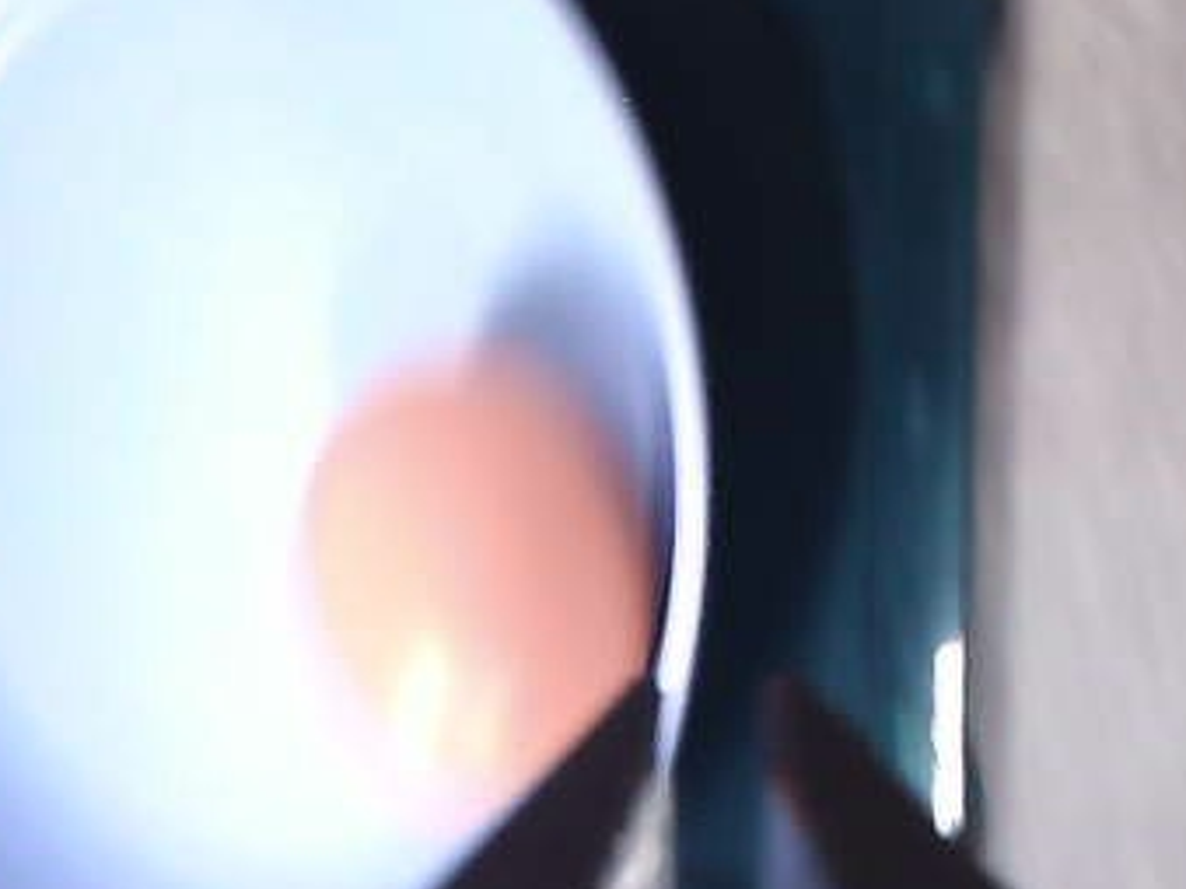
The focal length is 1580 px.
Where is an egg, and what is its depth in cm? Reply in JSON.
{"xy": [481, 575], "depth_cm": 18.4}
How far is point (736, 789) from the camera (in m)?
0.211
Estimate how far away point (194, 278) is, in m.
0.242
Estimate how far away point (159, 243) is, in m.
0.245
